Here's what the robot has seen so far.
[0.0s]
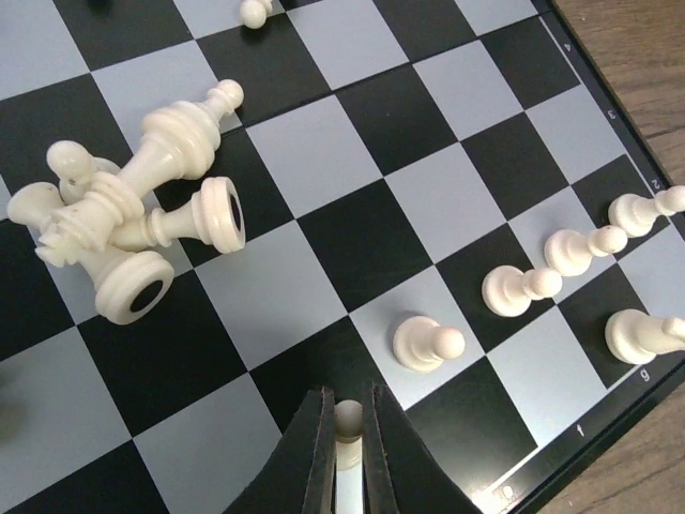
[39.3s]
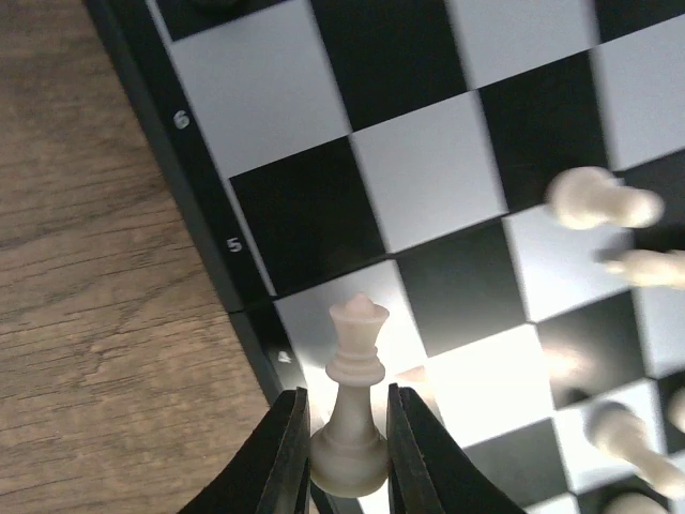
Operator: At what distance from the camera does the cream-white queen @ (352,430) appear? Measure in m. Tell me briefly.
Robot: Its depth is about 0.087 m.
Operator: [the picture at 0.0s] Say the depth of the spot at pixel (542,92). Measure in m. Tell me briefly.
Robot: Looks like 0.156 m.
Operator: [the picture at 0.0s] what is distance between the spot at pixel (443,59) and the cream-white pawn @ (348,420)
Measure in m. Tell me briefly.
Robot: It's about 0.126 m.
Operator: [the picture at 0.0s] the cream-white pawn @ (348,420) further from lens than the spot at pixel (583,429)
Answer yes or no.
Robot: no
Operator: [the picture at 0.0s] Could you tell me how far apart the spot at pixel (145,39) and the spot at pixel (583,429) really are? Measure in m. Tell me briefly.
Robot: Close to 0.181 m.
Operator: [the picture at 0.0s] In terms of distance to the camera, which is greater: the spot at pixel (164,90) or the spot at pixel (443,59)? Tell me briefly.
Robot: The spot at pixel (443,59) is farther.
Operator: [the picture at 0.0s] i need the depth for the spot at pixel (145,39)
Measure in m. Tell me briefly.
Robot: That's 0.125 m.
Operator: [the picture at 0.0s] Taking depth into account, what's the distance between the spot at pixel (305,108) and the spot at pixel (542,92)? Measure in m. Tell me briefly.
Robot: Around 0.091 m, point to point.
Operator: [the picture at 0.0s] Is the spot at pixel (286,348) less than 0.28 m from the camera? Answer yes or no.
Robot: yes
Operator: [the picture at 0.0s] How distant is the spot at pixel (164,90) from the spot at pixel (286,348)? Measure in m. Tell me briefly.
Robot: It comes to 0.084 m.
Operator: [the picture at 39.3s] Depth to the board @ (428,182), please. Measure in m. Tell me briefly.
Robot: I'd say 0.106 m.
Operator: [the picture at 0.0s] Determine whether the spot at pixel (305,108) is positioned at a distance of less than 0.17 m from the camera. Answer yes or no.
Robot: yes
